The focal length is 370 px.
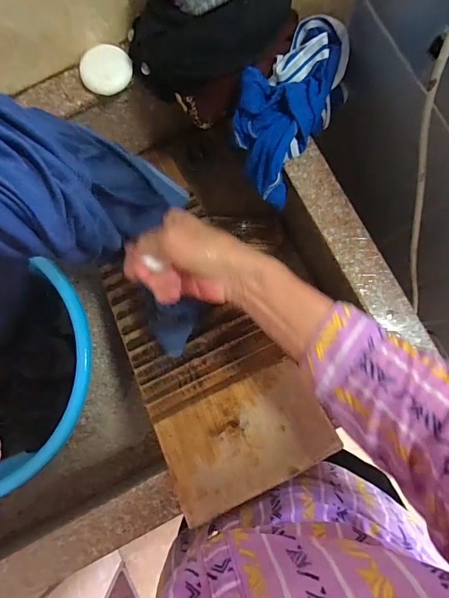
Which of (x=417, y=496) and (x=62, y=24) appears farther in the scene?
(x=62, y=24)

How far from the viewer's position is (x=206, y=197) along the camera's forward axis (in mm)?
647

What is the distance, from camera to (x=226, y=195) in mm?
636

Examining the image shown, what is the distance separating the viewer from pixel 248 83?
39.1 centimetres

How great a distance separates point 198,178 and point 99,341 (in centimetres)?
31.7

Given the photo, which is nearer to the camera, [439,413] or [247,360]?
[439,413]

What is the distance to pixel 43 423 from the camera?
49.5 cm

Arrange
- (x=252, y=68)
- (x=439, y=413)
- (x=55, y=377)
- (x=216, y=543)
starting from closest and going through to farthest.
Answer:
1. (x=439, y=413)
2. (x=216, y=543)
3. (x=252, y=68)
4. (x=55, y=377)

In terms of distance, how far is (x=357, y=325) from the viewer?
275 millimetres

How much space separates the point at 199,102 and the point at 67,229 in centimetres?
32.3

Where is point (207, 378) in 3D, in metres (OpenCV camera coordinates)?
(-0.020, 0.091, 0.430)

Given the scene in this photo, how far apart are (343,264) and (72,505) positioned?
0.55 m

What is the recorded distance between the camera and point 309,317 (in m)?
0.29

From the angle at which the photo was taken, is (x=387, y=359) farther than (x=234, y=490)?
No

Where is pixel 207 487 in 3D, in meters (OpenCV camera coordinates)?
(-0.017, 0.189, 0.374)

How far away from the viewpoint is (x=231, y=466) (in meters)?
0.38

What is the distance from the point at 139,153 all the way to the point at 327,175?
31.2 cm

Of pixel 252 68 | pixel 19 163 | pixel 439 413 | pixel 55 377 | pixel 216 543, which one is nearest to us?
pixel 19 163

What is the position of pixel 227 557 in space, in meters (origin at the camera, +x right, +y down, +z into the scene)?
(0.002, 0.187, 0.270)

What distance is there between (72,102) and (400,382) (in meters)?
0.47

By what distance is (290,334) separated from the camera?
29.5 centimetres

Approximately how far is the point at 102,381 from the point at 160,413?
8.11 inches

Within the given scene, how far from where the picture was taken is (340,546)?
0.778ft
